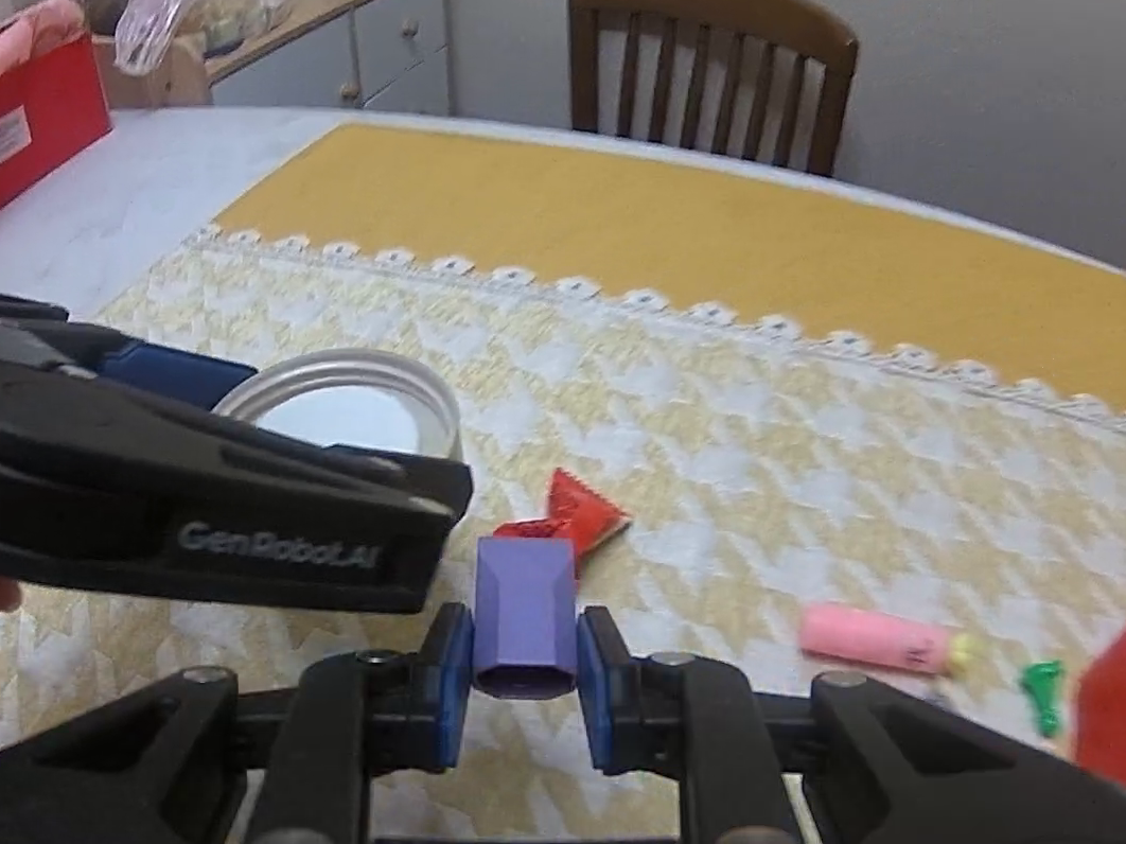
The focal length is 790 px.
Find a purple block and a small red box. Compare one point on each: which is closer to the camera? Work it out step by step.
Purple block: at (524, 605), depth ≈ 13.1 cm
Small red box: at (1125, 682), depth ≈ 19.1 cm
Depths: 13.1 < 19.1
Closer to the camera: purple block
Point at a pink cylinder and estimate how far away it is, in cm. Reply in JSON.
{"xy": [865, 633], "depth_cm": 23.7}
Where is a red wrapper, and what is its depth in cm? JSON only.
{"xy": [574, 517], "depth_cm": 26.8}
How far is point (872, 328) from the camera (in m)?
0.38
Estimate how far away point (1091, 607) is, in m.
0.25
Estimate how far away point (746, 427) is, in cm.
32.8
